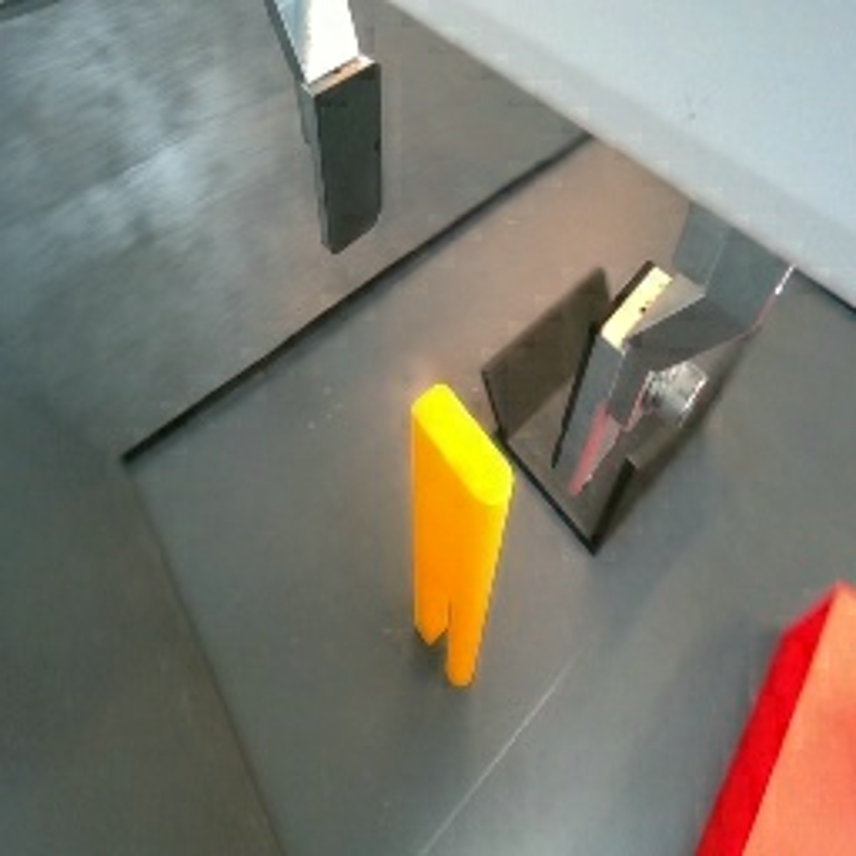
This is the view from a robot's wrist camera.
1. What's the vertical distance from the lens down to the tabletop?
~11.5 inches
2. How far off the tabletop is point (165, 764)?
~1.5 inches
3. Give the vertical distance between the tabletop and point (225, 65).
~4.4 inches
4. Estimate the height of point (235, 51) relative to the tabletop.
~4.5 inches
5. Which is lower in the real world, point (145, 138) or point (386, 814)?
Point (386, 814)
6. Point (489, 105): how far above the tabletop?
~1.8 inches
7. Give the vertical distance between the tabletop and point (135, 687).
~1.6 inches
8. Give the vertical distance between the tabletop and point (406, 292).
~0.0 inches
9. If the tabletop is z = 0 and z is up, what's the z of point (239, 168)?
~3.0 inches
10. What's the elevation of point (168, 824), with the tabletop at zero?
~1.7 inches
